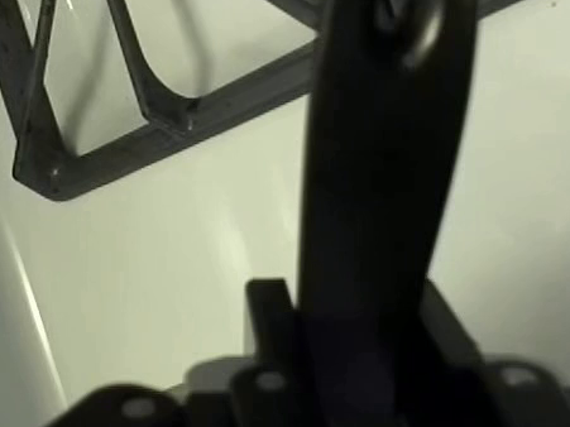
**Question:** please estimate depth for the flat black handle at pixel 388,113
**Answer:** Around 0.127 m

**Question:** How much greater is the camera distance to the surface at 111,210 than to the surface at 359,397?
**Answer:** Around 0.340 m

**Question:** In terms of depth, which comes first from the camera: the surface at 388,421 or the surface at 339,214?
**Answer:** The surface at 339,214

**Question:** Give me the depth of the surface at 6,181.
**Answer:** Around 0.537 m

**Question:** How distant is the surface at 359,397 from the flat black handle at pixel 388,113?
**Answer:** Around 0.051 m

**Question:** what is distance of the surface at 176,46 to the camera
**Answer:** Around 0.453 m

**Question:** Estimate the real-world distance between the surface at 111,210 and the surface at 339,214.
**Answer:** Around 0.372 m

